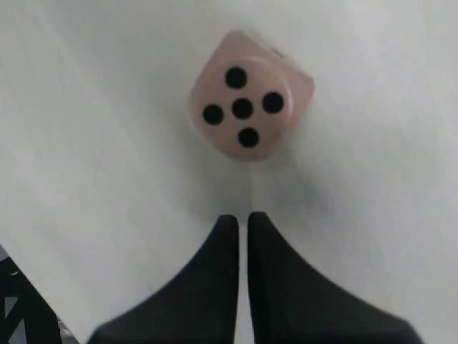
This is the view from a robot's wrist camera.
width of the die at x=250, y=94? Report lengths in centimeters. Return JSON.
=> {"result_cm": 2.9}
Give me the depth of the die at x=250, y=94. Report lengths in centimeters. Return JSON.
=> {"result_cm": 9.5}
